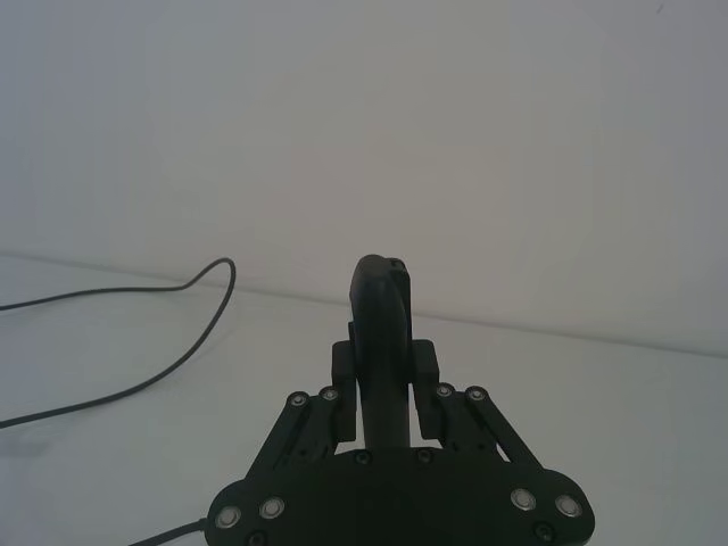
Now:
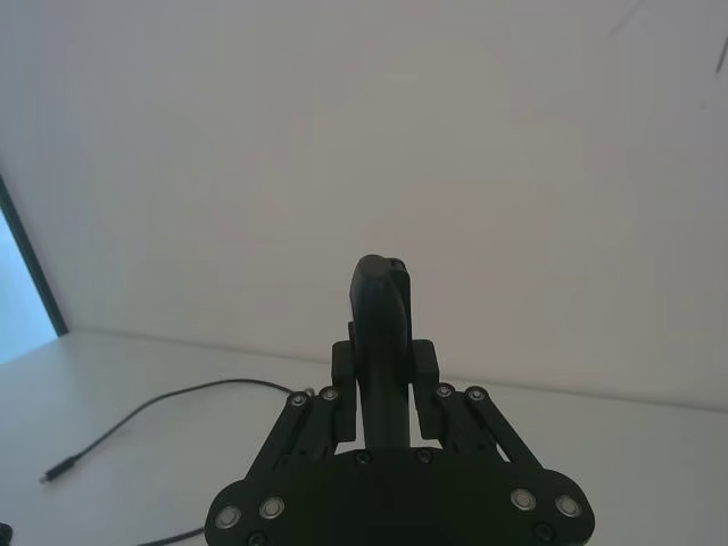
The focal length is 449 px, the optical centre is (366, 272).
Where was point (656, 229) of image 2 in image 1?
[589, 148]
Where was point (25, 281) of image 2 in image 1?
out of view
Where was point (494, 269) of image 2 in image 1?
[417, 181]
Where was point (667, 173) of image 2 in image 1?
[610, 85]
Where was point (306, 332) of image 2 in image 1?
[194, 246]
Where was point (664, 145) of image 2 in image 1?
[613, 51]
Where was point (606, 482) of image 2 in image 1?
[514, 405]
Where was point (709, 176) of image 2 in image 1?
[648, 93]
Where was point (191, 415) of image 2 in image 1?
[34, 330]
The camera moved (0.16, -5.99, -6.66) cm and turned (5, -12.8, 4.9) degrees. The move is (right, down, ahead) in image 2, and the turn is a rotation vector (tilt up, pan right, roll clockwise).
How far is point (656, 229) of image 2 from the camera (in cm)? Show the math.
In image 1: (589, 148)
Lens distortion: small
Without the rotation = (589, 148) rotated by (-5, 12.8, -4.9) degrees = (712, 149)
Parallax in y = 149 - 229 = -80 px
Pixels from centre = 149 - 272 = -123 px
Depth = (focal length * move down - pixels from centre * move ahead) / parallax = (449 * (-5.99) - (-123) * (-6.66)) / (-80) = (-2689.51 - 819.18) / (-80) = -3508.69 / (-80) = 43.9 cm
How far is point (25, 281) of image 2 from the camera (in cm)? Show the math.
In image 1: out of view, so can't triangulate
Depth ≈ 94.0 cm
